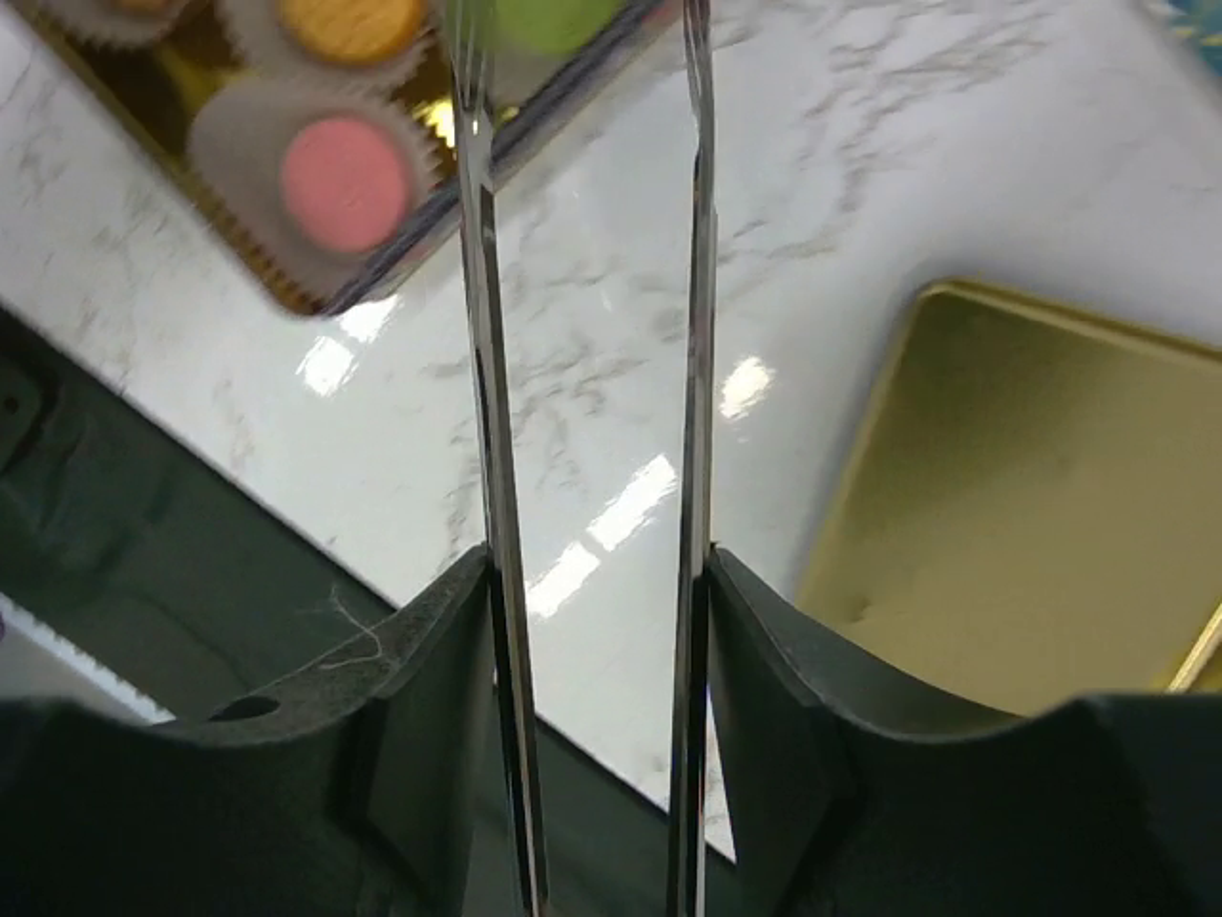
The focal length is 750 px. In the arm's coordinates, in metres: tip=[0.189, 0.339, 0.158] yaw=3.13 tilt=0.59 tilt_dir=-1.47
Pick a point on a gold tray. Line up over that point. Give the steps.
Gold tray: pixel (1020, 545)
Where the gripper would land: (629, 410)
Error right in the image ≈ 0.156 m
Error up in the image ≈ -0.052 m
Image right, in the arm's axes = (cos(yaw), sin(yaw)) = (cos(3.13), sin(3.13)) = (-1.000, 0.012)
Image up, in the arm's axes = (-sin(yaw), cos(yaw)) = (-0.012, -1.000)
Move = error right × image right + error up × image up = 0.156 × (-1.000, 0.012) + (-0.052) × (-0.012, -1.000) = (-0.155, 0.054) m
Target = tip + move = (0.189, 0.339) + (-0.155, 0.054) = (0.034, 0.393) m
Length of the move = √((-0.155)² + 0.054²) = 0.164 m
Lined up to begin with (within 0.02 m)? 0.164 ≥ 0.02, so no
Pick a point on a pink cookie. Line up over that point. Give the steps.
Pink cookie: pixel (346, 186)
Where the gripper would land: (629, 410)
Error right in the image ≈ -0.098 m
Error up in the image ≈ 0.082 m
Image right, in the arm's axes = (cos(yaw), sin(yaw)) = (cos(3.13), sin(3.13)) = (-1.000, 0.012)
Image up, in the arm's axes = (-sin(yaw), cos(yaw)) = (-0.012, -1.000)
Move = error right × image right + error up × image up = -0.098 × (-1.000, 0.012) + 0.082 × (-0.012, -1.000) = (0.097, -0.083) m
Target = tip + move = (0.189, 0.339) + (0.097, -0.083) = (0.286, 0.256) m
Length of the move = √(0.097² + (-0.083)²) = 0.128 m
Lined up to begin with (within 0.02 m)? 0.128 ≥ 0.02, so no
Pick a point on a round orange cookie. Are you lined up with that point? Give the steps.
Round orange cookie: pixel (350, 33)
Where the gripper would land: (629, 410)
Error right in the image ≈ -0.091 m
Error up in the image ≈ 0.129 m
Image right, in the arm's axes = (cos(yaw), sin(yaw)) = (cos(3.13), sin(3.13)) = (-1.000, 0.012)
Image up, in the arm's axes = (-sin(yaw), cos(yaw)) = (-0.012, -1.000)
Move = error right × image right + error up × image up = -0.091 × (-1.000, 0.012) + 0.129 × (-0.012, -1.000) = (0.089, -0.130) m
Target = tip + move = (0.189, 0.339) + (0.089, -0.130) = (0.278, 0.209) m
Length of the move = √(0.089² + (-0.130)²) = 0.158 m
Lined up (within 0.02 m)? 0.158 ≥ 0.02, so no
